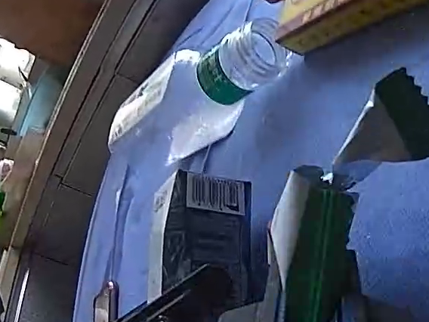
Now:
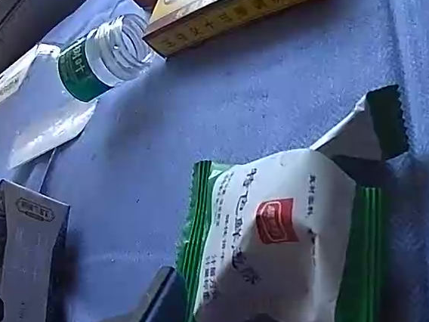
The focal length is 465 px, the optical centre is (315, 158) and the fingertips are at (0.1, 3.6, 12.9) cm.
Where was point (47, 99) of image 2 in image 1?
[192, 104]
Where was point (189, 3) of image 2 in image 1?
[313, 6]
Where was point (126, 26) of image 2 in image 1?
[258, 30]
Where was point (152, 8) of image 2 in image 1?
[283, 6]
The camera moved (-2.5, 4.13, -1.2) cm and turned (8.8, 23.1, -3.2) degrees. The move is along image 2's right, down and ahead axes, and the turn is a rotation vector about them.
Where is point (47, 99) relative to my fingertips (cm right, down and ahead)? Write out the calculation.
Same point in image 1: (192, 104)
Lens distortion: too large to triangulate
Depth by eye ≈ 27.7 cm
Right of the camera ≈ -18.3 cm
Down from the camera ≈ -4.0 cm
From the fingertips = (right, down, depth) − fingertips = (-18.3, -4.0, 27.7) − (0.1, 3.6, 12.9) = (-18.4, -7.6, 14.8) cm
Between the fingers? no
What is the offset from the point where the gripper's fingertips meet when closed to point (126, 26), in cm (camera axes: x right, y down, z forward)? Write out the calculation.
Same point in image 1: (258, 30)
Lens distortion: too large to triangulate
Depth by eye ≈ 25.4 cm
Right of the camera ≈ -11.3 cm
Down from the camera ≈ -7.9 cm
From the fingertips = (right, down, depth) − fingertips = (-11.3, -7.9, 25.4) − (0.1, 3.6, 12.9) = (-11.4, -11.5, 12.5) cm
Between the fingers? no
